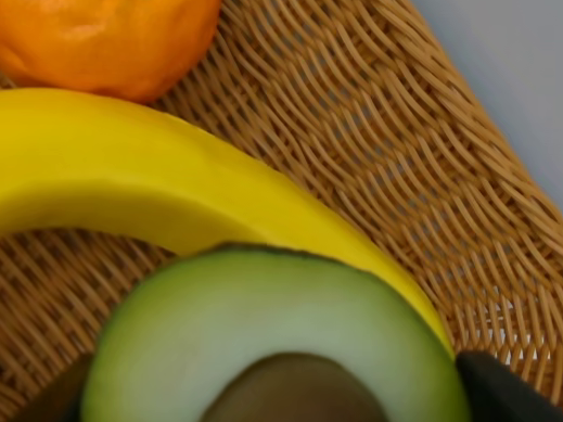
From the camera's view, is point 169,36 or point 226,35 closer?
point 169,36

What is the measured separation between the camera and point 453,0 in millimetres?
230

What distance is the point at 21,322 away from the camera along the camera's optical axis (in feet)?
0.706

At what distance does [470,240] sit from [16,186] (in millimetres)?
163

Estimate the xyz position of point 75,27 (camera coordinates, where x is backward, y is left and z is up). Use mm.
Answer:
(-170, 53, 47)

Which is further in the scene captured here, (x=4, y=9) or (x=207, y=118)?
(x=207, y=118)

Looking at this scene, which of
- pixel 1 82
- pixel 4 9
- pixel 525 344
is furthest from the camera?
pixel 525 344

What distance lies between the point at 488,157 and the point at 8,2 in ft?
0.512

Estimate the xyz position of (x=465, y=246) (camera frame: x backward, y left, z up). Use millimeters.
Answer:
(-252, -70, -14)

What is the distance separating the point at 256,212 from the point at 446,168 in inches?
3.55

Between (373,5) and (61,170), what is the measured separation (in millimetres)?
116

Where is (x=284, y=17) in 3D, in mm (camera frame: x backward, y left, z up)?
(-232, -1, 68)

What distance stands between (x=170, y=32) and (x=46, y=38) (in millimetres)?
33

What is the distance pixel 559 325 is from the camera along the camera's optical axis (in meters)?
0.245

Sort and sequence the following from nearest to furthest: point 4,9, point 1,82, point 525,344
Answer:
point 4,9 < point 1,82 < point 525,344

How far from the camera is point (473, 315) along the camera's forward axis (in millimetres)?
259

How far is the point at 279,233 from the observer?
7.08 inches

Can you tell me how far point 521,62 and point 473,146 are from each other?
33 millimetres

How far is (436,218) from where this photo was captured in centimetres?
24.6

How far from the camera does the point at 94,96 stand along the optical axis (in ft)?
0.579

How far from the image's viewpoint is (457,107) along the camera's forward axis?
0.221m

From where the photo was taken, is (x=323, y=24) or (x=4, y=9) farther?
(x=323, y=24)

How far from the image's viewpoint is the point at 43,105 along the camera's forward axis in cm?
16.5
